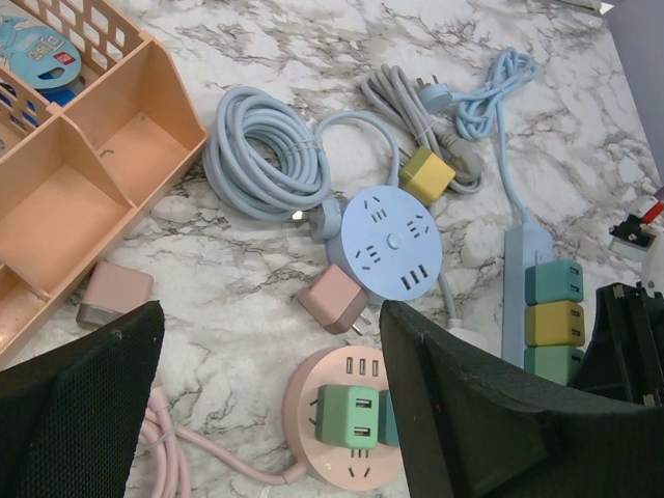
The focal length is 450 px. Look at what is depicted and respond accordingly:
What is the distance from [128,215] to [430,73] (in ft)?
1.30

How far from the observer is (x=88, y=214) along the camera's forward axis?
0.30 metres

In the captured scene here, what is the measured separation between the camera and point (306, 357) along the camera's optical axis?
0.37 meters

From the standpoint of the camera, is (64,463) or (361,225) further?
(361,225)

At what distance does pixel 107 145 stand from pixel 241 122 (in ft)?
0.36

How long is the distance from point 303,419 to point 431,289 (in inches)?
7.53

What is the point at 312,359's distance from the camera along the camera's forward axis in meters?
0.36

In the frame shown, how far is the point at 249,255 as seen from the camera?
0.37 metres

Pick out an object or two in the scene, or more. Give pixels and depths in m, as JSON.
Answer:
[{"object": "round pink socket", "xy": [347, 472], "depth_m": 0.332}, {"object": "yellow plug", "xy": [424, 174], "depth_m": 0.447}]

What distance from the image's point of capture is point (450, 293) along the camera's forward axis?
1.478ft

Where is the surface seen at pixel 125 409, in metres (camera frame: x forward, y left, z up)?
(0.109, 0.053, -0.041)

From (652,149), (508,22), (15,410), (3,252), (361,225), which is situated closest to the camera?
(15,410)

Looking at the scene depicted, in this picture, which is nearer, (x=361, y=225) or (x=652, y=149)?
(x=361, y=225)

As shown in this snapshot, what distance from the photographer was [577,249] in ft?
1.89

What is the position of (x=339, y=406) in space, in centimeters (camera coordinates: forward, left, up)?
(30.4, -0.5, -10.7)

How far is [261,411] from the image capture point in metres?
0.34

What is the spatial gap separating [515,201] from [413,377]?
1.545 feet

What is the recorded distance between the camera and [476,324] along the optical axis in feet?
1.53
